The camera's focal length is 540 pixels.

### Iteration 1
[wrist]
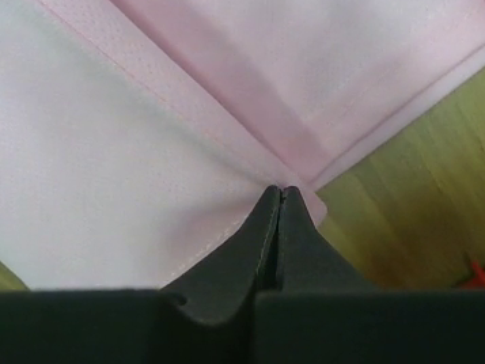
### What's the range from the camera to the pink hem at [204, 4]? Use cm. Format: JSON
{"estimate_cm": 16.2}

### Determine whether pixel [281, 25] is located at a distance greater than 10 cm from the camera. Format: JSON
{"estimate": true}

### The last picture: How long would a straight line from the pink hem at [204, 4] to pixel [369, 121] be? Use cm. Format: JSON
{"estimate_cm": 6.5}


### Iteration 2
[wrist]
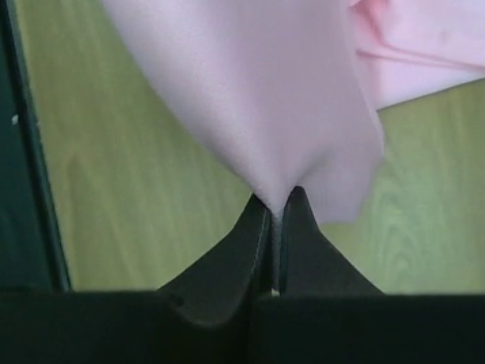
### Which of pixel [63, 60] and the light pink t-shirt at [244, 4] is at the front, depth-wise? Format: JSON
{"estimate": "light pink t-shirt at [244, 4]"}

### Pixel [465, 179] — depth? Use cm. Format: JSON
{"estimate_cm": 29.0}

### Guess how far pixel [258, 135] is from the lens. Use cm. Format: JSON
{"estimate_cm": 12.6}

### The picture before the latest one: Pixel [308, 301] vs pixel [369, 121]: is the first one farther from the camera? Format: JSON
{"estimate": false}


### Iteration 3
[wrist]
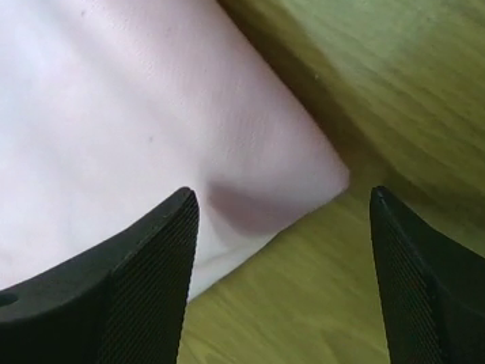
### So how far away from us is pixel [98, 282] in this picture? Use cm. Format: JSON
{"estimate_cm": 8.9}

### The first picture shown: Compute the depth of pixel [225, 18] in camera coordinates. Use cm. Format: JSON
{"estimate_cm": 16.4}

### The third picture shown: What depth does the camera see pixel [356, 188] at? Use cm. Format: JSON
{"estimate_cm": 16.1}

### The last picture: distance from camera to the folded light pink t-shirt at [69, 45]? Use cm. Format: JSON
{"estimate_cm": 16.6}

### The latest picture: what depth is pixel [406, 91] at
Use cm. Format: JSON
{"estimate_cm": 13.6}

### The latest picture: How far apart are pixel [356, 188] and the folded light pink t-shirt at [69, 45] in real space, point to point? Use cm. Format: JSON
{"estimate_cm": 9.8}

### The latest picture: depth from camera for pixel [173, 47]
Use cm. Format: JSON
{"estimate_cm": 14.4}

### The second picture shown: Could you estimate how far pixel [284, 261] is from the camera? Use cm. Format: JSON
{"estimate_cm": 9.5}

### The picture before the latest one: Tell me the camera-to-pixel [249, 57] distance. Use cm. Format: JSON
{"estimate_cm": 12.6}

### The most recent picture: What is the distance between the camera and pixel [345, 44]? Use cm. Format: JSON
{"estimate_cm": 14.0}

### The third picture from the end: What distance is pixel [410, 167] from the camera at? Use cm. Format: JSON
{"estimate_cm": 18.3}

